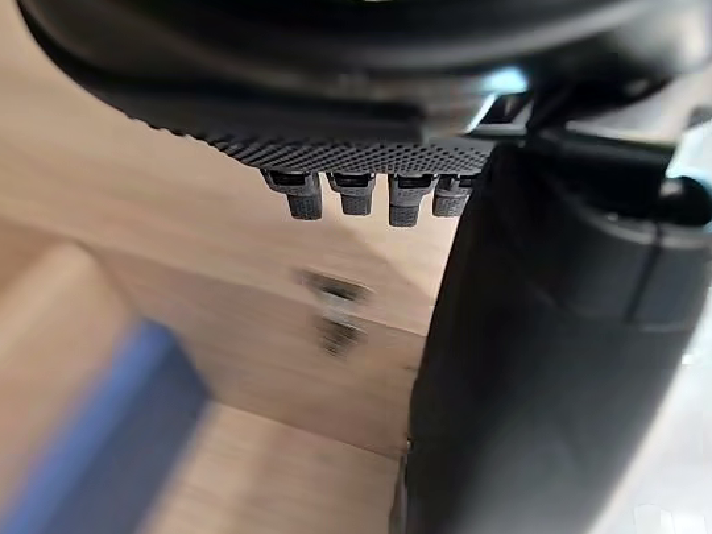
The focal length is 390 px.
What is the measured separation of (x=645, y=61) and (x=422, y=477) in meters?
0.065

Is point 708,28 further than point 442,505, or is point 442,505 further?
point 442,505

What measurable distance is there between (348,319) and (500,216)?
1.007ft

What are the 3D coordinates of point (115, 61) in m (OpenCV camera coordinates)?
(-0.028, -0.024, 0.049)

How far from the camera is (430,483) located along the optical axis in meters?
0.062

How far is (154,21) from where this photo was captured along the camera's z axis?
44mm

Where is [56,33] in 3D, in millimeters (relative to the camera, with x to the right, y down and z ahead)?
(-35, -27, 49)

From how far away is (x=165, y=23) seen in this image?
44 millimetres

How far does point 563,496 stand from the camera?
0.056 m

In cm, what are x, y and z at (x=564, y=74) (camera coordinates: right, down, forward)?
(2.4, -2.2, 4.5)

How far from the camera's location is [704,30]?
1.56 inches

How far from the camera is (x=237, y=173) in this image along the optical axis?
30.0 centimetres

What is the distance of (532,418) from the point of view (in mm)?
50

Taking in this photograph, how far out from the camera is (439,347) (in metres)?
0.060

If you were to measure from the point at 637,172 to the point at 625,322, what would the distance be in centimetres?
1.8

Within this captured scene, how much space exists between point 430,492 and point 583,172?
53 millimetres

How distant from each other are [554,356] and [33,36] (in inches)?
3.03

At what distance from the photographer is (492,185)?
4.9 cm

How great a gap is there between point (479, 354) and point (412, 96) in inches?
1.34

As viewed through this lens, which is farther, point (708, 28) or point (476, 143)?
point (476, 143)
